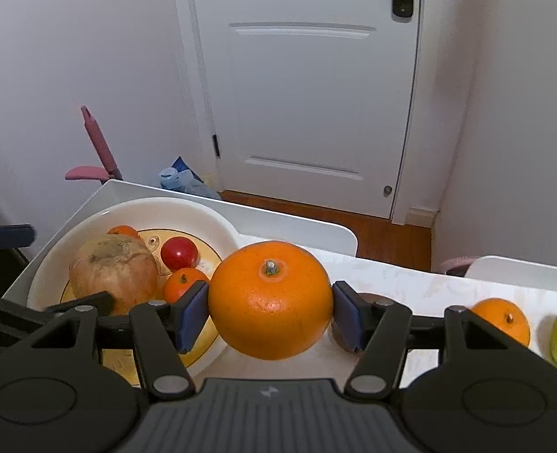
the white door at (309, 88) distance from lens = 106.5 cm
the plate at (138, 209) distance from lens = 31.0 cm
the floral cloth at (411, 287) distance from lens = 26.6 cm
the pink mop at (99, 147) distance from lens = 44.7 cm
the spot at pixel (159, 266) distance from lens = 28.9 cm
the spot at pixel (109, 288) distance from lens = 20.8 cm
